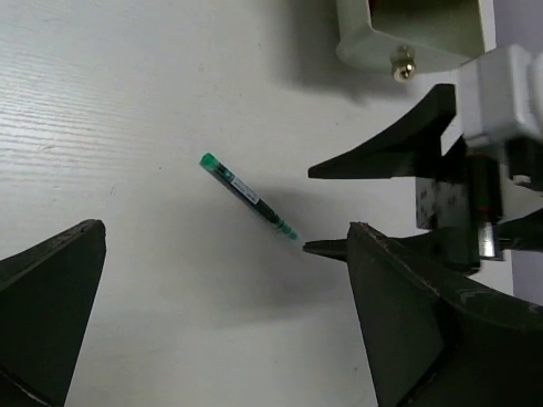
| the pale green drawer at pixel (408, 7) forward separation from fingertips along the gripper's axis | 371 millimeters. |
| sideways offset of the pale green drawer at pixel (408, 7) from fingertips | 189 millimeters to the right. |
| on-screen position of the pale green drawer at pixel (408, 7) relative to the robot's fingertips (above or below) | Above. |
